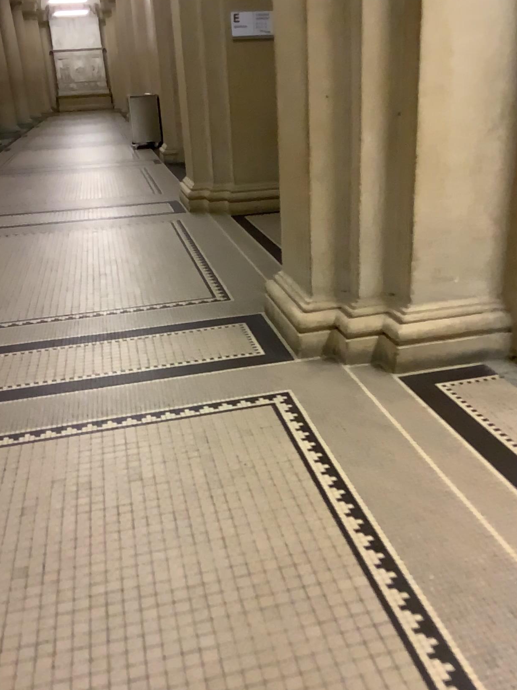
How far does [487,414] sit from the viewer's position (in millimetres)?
2626

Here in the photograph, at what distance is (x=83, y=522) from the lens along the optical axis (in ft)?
6.93

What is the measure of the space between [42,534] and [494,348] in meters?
2.09

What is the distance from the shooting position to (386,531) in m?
2.00

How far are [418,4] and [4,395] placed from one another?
2.39 m

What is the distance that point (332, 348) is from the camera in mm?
3172

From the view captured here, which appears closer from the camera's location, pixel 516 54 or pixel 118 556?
pixel 118 556

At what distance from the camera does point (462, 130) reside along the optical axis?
108 inches

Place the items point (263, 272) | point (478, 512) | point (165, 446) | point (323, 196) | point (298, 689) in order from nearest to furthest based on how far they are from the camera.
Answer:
point (298, 689) < point (478, 512) < point (165, 446) < point (323, 196) < point (263, 272)

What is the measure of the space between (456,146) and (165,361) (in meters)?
1.66

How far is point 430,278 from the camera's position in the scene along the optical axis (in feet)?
9.74

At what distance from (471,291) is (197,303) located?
1688 mm

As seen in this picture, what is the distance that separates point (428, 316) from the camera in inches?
117

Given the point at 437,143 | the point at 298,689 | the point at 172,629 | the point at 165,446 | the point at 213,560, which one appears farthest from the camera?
the point at 437,143

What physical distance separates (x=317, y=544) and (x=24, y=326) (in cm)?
258

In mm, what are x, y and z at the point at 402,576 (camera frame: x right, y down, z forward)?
(389, 622, 1806)

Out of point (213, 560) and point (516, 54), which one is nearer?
point (213, 560)

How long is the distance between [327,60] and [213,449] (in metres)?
1.69

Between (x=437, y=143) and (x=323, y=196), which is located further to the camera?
(x=323, y=196)

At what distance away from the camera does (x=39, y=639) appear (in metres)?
1.68

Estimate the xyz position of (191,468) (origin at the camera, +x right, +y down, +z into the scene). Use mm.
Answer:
(-240, 439, 2377)

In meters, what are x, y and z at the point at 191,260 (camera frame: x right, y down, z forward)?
(-0.49, -0.62, 4.86)

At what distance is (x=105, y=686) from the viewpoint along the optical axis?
1.54 metres
